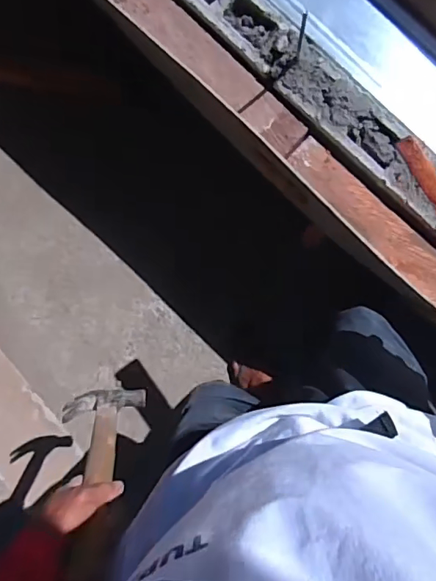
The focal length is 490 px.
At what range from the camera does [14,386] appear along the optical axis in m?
1.285

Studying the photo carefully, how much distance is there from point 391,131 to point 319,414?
52.0cm

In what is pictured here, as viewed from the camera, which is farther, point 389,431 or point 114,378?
point 114,378

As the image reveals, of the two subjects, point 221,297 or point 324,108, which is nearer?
point 324,108

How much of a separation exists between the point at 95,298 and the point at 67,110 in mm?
452

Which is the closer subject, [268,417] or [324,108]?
[268,417]

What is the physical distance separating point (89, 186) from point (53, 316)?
0.330 meters

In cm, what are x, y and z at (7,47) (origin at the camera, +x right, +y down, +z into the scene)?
(-46.7, -54.5, 108.3)

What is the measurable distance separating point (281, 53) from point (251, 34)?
0.219 feet

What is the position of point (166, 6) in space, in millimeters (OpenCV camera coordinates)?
(-89, -494, 814)

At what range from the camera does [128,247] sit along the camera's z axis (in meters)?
1.253

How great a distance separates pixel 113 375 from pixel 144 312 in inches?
6.69

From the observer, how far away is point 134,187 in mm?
1214

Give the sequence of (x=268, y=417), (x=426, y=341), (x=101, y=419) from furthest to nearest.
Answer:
1. (x=426, y=341)
2. (x=101, y=419)
3. (x=268, y=417)

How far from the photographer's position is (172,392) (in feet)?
4.143

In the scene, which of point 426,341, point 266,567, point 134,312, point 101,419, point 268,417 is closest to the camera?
point 266,567

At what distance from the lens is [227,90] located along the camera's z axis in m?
0.820

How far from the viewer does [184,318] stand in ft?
4.190

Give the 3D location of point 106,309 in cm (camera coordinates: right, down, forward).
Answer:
(-27.1, 4.2, 125.6)

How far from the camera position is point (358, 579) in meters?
0.220

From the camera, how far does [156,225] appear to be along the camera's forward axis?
124.5 cm

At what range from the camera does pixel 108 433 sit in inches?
27.91

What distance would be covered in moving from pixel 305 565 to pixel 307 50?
765mm
